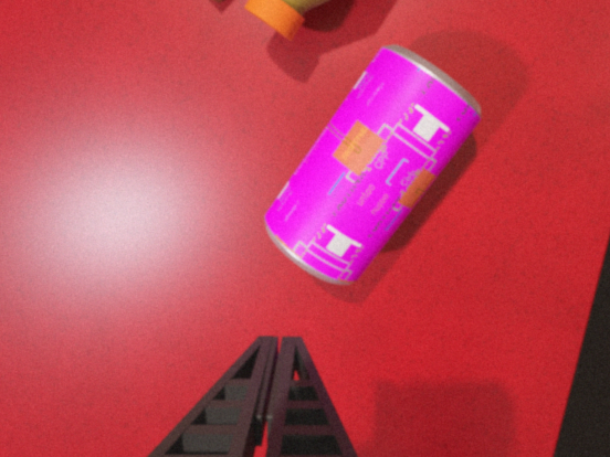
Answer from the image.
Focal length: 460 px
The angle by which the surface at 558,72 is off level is 0 deg.
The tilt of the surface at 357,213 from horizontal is 12 deg.
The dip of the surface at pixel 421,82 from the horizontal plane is 11 deg.
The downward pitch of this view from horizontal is 74 deg.
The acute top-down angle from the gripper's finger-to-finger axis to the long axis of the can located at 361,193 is 56 deg.
